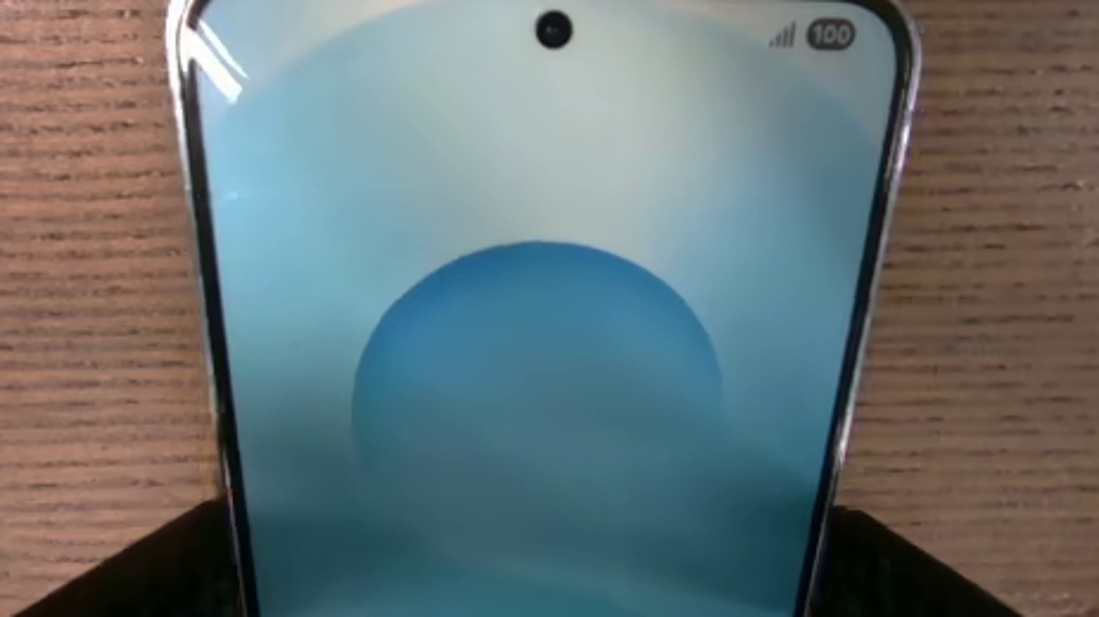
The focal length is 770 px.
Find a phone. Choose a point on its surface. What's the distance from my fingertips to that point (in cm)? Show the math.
Where the fingertips would meet: pixel (535, 545), depth ≈ 9.5 cm
Phone: pixel (544, 167), depth ≈ 7.5 cm
Forward = object depth - fingertip depth = 7.5 - 9.5 = -2.0 cm
Right of the fingertips ≈ 0.1 cm
Down from the fingertips ≈ -4.4 cm
Distance = √(forward² + right² + down²) = √((-2.0)² + 0.1² + (-4.4)²) = 4.8 cm
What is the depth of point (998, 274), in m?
0.09
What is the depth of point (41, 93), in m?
0.08
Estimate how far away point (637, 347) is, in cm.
8.2
